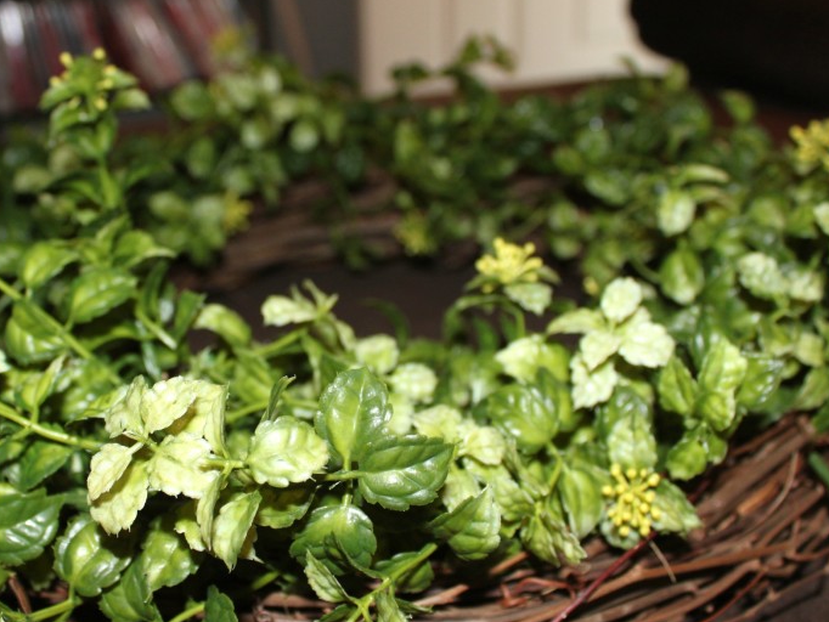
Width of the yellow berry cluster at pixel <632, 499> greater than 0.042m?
no
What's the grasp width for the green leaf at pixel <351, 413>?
roughly 0.028m
